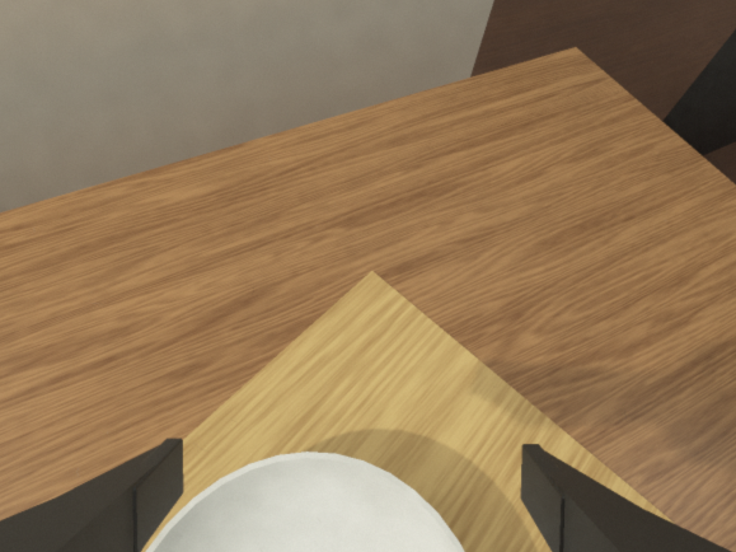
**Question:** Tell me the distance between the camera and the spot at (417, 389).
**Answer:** 305 millimetres

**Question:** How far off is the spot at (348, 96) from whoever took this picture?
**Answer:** 635 millimetres

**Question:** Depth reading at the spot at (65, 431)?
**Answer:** 275 millimetres

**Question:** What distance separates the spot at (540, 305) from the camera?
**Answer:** 346 millimetres

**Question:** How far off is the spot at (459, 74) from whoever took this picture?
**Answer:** 705 millimetres

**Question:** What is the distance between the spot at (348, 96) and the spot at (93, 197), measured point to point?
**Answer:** 384 millimetres

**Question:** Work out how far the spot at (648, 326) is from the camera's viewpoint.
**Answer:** 344 millimetres

